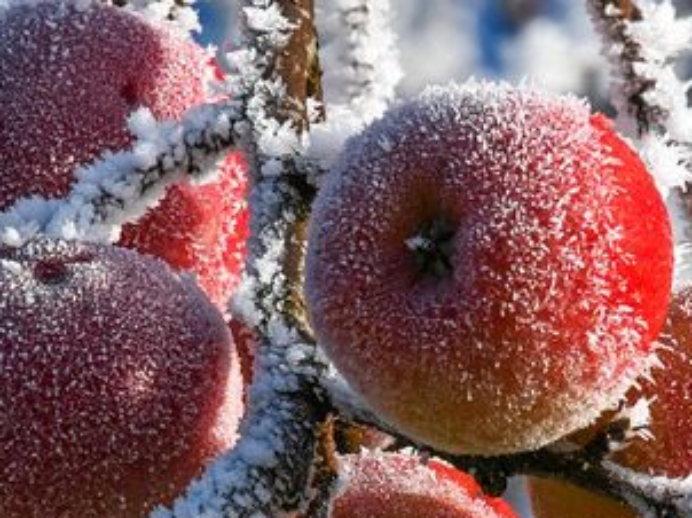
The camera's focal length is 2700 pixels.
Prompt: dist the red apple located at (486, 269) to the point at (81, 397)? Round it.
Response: Best guess: 9 centimeters.

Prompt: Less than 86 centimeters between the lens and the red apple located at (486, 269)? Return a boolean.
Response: true

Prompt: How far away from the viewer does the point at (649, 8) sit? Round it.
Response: 56 centimeters, roughly.

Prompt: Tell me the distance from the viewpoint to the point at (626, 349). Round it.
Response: Estimated at 51 centimeters.

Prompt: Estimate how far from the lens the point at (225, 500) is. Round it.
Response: It's 50 centimeters away.

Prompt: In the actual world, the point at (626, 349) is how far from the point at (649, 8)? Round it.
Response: They're about 9 centimeters apart.

